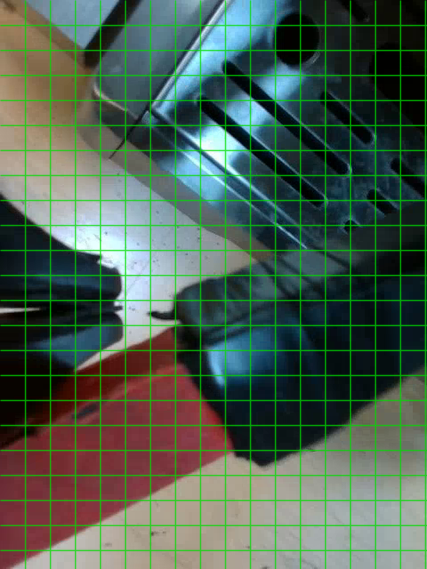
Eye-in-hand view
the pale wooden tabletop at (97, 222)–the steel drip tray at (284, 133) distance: 10.0 cm.
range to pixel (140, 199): 26.2 cm.
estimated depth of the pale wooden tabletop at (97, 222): 26.1 cm.
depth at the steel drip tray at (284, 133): 21.3 cm.
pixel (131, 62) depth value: 19.6 cm.
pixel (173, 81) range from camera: 19.9 cm.
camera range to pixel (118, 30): 20.8 cm.
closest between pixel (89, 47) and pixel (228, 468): Pixel (89, 47).
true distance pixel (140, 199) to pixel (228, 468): 16.3 cm.
